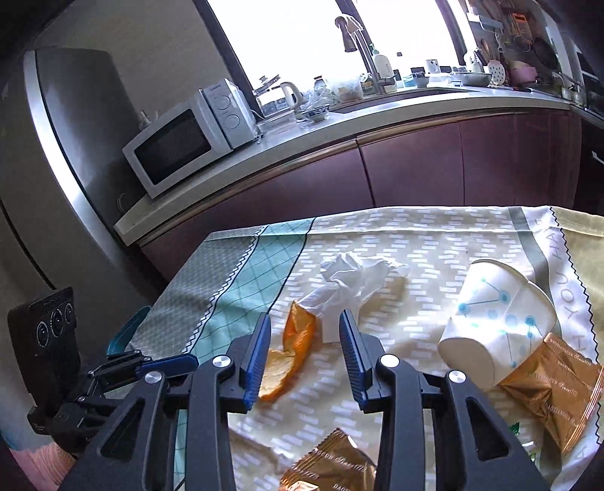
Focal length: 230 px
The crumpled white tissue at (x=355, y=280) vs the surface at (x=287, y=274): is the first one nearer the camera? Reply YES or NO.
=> YES
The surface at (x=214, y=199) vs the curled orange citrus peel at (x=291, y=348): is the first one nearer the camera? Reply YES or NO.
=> NO
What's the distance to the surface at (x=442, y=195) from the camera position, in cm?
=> 60.7 centimeters
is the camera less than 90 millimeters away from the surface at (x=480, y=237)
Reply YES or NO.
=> NO
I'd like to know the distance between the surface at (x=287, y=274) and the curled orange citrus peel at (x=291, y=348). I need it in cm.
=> 10.6 centimeters
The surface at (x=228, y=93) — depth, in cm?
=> 54.9 centimeters
